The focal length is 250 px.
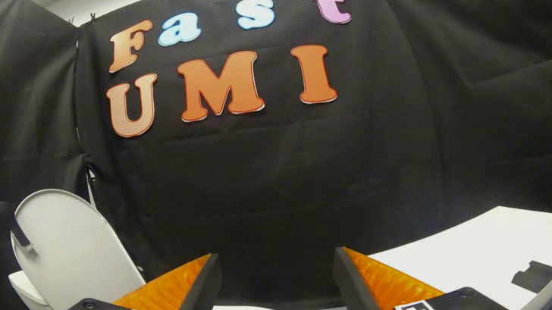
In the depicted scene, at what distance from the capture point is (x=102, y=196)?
1181 mm

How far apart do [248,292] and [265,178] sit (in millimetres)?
738

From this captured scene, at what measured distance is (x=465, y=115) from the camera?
0.877m

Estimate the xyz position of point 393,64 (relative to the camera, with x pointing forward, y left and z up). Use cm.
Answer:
(106.2, -58.2, 51.4)

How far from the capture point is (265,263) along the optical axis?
3.607 ft

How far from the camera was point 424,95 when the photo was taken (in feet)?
3.394

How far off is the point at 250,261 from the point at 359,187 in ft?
2.145

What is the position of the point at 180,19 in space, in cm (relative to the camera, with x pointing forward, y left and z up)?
(111.3, 53.1, 86.7)

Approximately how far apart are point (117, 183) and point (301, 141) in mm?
1049

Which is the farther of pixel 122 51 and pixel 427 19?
pixel 122 51

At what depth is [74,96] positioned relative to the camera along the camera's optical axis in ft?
3.688

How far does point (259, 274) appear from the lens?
3.642 ft

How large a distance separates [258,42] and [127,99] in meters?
0.755

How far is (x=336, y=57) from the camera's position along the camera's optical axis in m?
1.077

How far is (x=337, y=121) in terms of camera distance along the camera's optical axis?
1.072 metres

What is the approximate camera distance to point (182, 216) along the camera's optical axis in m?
1.112

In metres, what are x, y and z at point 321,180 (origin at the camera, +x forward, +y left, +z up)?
(1.070, -0.198, -0.125)

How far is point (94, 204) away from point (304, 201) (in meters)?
1.198

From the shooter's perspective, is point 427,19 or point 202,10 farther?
point 202,10

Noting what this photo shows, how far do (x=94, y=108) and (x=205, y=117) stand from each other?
2.475ft
